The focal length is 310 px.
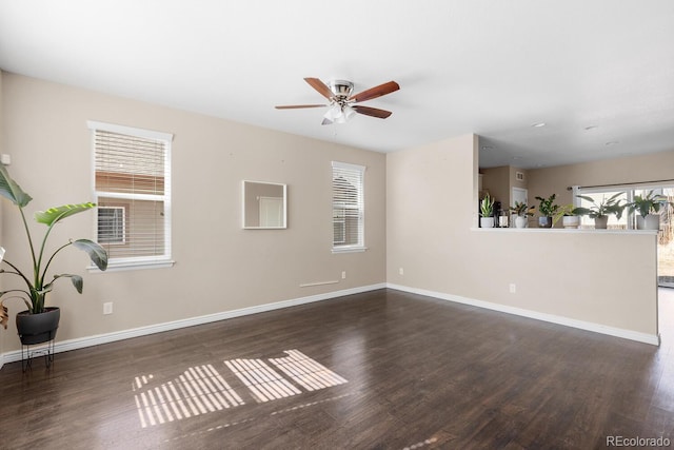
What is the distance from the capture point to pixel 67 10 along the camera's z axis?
2.04 m

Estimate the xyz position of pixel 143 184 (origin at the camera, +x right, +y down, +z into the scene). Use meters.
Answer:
(-2.19, -0.45, 3.54)

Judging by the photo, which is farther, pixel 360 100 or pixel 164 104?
pixel 164 104

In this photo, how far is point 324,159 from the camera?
17.0ft

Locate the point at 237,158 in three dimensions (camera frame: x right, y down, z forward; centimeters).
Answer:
(-134, -90, 421)

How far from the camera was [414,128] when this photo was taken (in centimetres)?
451

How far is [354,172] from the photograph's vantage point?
5.64 meters

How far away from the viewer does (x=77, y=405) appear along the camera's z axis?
7.11 ft

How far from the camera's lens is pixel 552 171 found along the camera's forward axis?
743cm

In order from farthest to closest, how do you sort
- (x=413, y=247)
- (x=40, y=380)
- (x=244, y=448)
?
(x=413, y=247) > (x=40, y=380) > (x=244, y=448)

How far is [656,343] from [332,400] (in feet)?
11.6

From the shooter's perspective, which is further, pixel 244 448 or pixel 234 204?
pixel 234 204

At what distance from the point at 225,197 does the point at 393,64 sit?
8.57 ft

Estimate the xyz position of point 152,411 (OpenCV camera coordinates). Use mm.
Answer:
(-1240, 1251, 2094)

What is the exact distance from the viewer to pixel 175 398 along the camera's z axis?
2.25m

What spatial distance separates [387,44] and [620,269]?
3.60 meters

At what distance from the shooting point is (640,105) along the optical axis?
361 cm

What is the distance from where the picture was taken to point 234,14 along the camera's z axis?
2102 mm

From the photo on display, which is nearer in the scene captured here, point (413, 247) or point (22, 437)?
point (22, 437)

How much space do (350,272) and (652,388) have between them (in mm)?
3850

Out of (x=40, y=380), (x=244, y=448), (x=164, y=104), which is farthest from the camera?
(x=164, y=104)

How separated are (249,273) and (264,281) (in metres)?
0.28

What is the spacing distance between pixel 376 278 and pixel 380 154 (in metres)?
2.39
